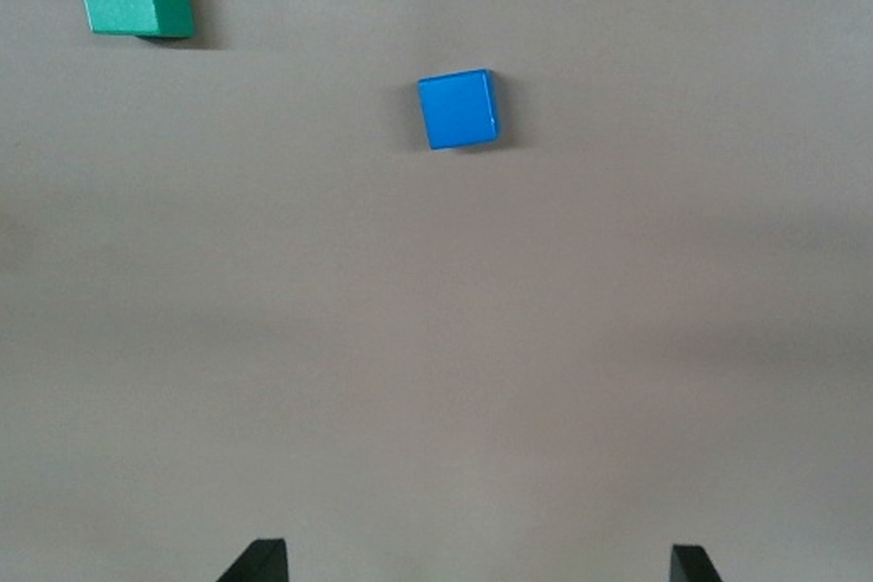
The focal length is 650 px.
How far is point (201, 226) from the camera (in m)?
0.549
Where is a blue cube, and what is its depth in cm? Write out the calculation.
Location: (455, 100)
Opposite edges: (453, 74), (466, 146)
Apparent size = √((466 − 453)² + (146 − 74)²) = 73 px
Physical size ≈ 5.0 cm
Depth = focal length × physical size ÷ apparent size = 650 × 5.0 ÷ 73 = 44.5 cm
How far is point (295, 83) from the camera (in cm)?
50.5
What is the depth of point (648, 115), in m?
0.509
